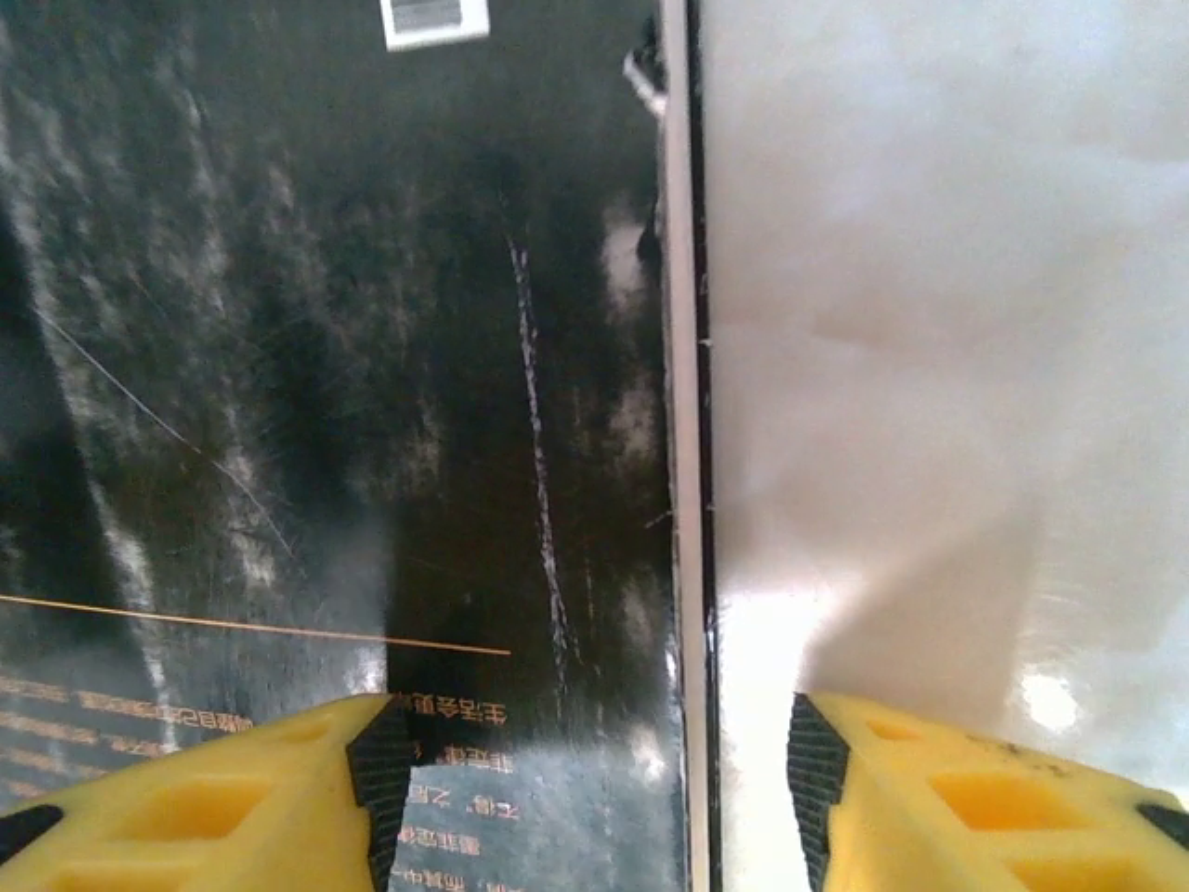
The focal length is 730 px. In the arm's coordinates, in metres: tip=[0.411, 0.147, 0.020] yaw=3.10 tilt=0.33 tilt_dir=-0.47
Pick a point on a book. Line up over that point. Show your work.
Book: pixel (335, 372)
Going straight down, the gripper lands at: (602, 723)
Error right in the image ≈ -0.034 m
Error up in the image ≈ 0.044 m
Image right, in the arm's axes = (cos(yaw), sin(yaw)) = (cos(3.10), sin(3.10)) = (-0.999, 0.042)
Image up, in the arm's axes = (-sin(yaw), cos(yaw)) = (-0.042, -0.999)
Move = error right × image right + error up × image up = -0.034 × (-0.999, 0.042) + 0.044 × (-0.042, -0.999) = (0.032, -0.045) m
Goal = tip + move = (0.411, 0.147) + (0.032, -0.045) = (0.443, 0.102) m
Length of the move = √(0.032² + (-0.045)²) = 0.055 m
Lined up before the move (within 0.02 m)? 0.055 ≥ 0.02, so no
